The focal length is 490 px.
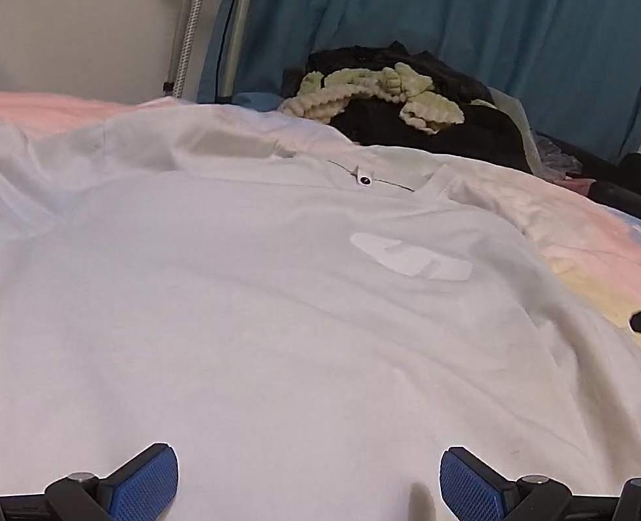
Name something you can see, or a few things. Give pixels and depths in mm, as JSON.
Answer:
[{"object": "white T-shirt", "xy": [247, 315], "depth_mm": 232}]

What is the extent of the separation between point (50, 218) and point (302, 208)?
180mm

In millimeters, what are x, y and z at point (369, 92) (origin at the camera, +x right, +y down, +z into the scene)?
(133, -466, 1304)

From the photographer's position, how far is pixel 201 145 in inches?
14.83

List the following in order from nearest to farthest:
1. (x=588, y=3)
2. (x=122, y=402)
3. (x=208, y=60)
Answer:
(x=122, y=402) → (x=208, y=60) → (x=588, y=3)

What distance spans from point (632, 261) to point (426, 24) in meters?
1.232

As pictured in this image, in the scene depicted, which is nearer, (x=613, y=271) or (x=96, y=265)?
(x=96, y=265)

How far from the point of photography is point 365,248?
0.334 m

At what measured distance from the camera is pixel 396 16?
58.29 inches

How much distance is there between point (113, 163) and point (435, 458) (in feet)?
1.007

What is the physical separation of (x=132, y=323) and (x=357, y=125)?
1147mm

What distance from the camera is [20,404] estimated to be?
0.487 ft

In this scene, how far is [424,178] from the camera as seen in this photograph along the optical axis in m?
0.549

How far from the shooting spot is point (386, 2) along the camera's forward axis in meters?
1.451

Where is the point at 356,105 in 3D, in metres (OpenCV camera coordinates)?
(0.098, -0.423, 1.289)

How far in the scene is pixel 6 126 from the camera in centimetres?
35.1

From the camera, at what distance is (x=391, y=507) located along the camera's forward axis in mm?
158

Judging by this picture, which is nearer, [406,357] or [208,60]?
[406,357]
